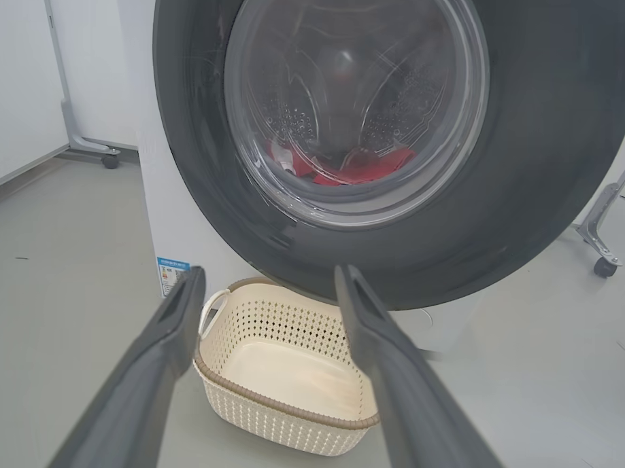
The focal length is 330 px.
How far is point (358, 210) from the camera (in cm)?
43.5
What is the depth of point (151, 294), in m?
0.621
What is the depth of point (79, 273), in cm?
62.7
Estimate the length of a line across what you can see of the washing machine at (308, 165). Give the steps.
Physical span ~ 48.7 cm
Edge pixels: (141, 165), (609, 165)
Span in pixels = 609 - 141 = 468 px
